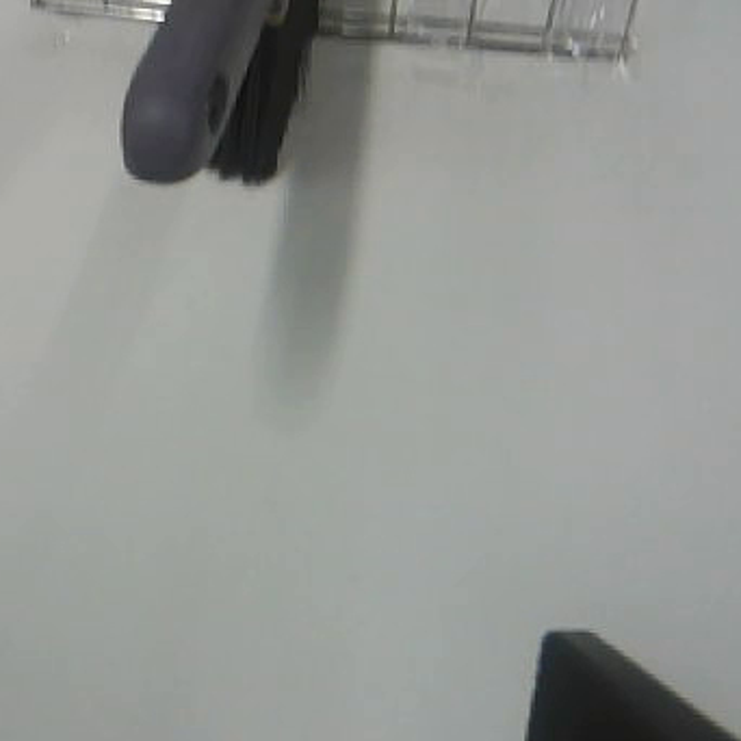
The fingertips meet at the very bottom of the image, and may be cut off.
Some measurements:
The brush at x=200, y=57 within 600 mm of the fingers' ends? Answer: yes
